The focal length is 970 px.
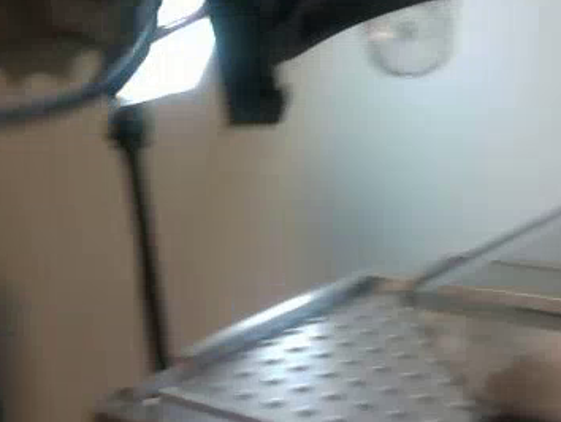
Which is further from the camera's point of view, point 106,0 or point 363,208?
point 363,208

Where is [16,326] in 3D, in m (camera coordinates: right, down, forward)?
(-0.593, 0.258, 2.191)

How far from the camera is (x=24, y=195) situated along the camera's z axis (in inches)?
80.56

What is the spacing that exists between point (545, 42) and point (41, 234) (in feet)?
3.970

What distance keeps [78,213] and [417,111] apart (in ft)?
2.830

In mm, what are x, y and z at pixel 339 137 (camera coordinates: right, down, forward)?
(87, -108, 1414)

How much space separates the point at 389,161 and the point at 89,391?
1.002 m

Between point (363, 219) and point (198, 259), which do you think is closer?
point (363, 219)

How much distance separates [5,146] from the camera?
205.6 centimetres

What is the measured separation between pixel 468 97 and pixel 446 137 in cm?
6.4

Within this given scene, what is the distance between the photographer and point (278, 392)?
418 millimetres

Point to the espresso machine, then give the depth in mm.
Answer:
(341, 389), 416 mm

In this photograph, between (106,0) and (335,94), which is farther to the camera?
(335,94)

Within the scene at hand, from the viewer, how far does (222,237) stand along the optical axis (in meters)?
1.633

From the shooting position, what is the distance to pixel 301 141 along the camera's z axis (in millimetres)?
1464

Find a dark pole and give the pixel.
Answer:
[140, 238]

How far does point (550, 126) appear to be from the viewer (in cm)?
119.4

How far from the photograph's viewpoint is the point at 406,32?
39.3cm

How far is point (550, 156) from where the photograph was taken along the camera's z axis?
1202 millimetres
